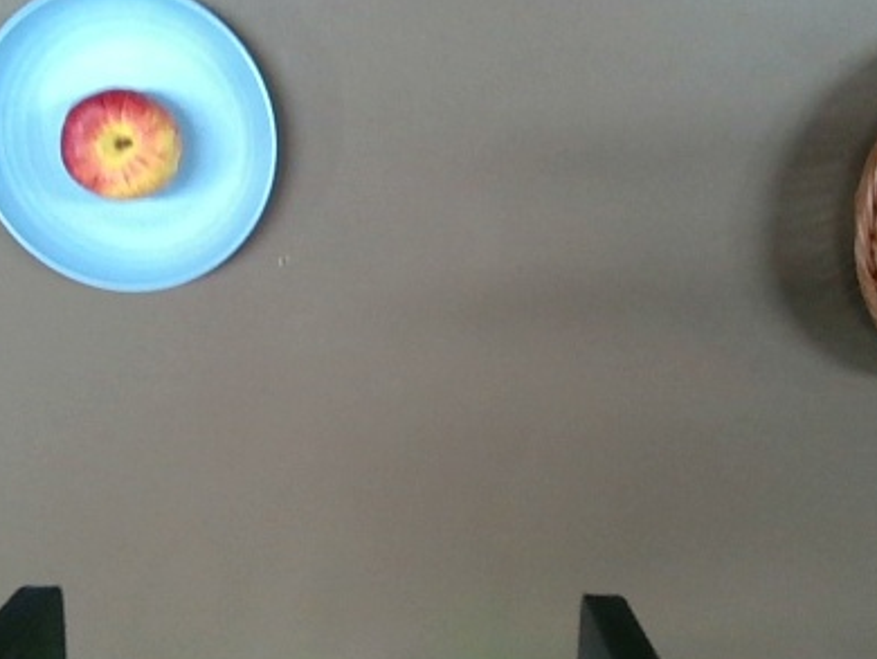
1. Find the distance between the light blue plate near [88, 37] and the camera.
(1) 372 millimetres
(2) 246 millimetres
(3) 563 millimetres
(3) 563 millimetres
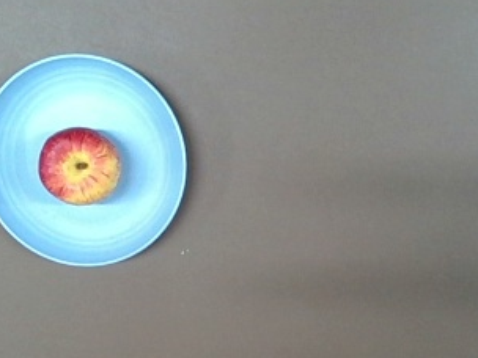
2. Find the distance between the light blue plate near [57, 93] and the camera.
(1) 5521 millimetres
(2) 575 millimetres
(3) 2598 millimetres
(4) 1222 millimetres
(2) 575 millimetres
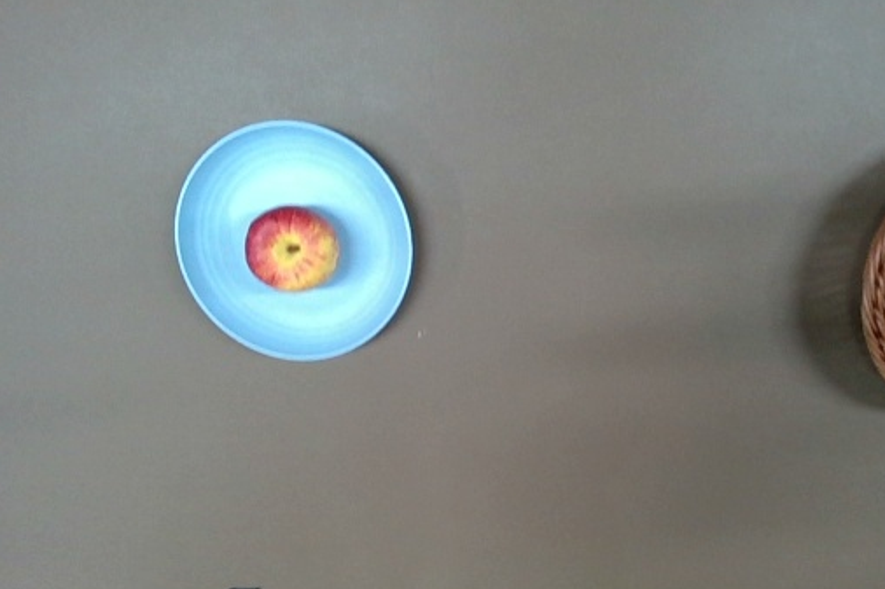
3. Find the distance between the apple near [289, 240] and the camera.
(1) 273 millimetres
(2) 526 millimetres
(2) 526 millimetres
